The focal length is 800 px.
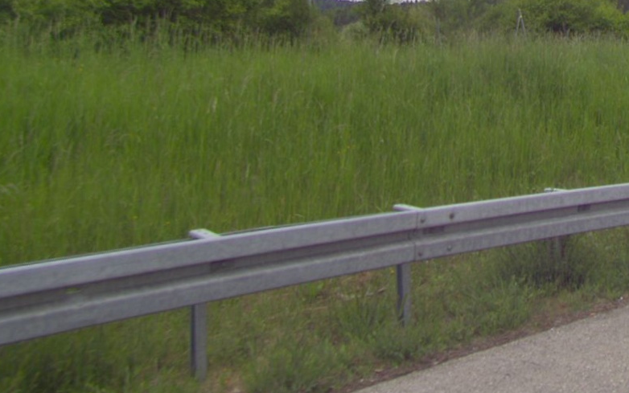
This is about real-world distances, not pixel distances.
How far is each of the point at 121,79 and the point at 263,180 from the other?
2755 mm

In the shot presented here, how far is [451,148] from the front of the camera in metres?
8.50

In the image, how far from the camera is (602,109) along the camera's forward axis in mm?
10002

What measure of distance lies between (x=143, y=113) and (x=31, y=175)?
1.23 m

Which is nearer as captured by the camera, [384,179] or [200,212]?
[200,212]

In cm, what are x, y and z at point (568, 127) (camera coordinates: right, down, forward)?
(316, -79, 967)

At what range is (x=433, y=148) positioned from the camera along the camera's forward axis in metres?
8.53

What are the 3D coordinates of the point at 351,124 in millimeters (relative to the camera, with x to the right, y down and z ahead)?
(394, -739, 8692)

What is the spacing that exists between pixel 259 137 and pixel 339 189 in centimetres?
97

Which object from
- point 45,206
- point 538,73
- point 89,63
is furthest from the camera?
point 538,73

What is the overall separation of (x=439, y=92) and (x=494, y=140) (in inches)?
54.2

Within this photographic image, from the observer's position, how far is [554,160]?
8.85 meters

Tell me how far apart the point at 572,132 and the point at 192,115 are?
4614 mm

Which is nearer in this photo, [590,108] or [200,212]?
[200,212]

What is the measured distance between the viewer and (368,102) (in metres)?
8.84

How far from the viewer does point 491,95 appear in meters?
9.92

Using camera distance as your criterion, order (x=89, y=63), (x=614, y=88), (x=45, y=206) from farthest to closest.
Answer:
(x=614, y=88) → (x=89, y=63) → (x=45, y=206)

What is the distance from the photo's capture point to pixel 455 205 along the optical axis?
7.72 meters

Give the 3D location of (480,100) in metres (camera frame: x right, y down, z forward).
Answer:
(2.01, -1.10, 9.57)

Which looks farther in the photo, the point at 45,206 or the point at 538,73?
the point at 538,73

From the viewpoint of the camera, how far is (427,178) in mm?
8147

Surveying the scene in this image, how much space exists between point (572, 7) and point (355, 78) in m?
15.5

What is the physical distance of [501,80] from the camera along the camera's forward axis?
998 centimetres
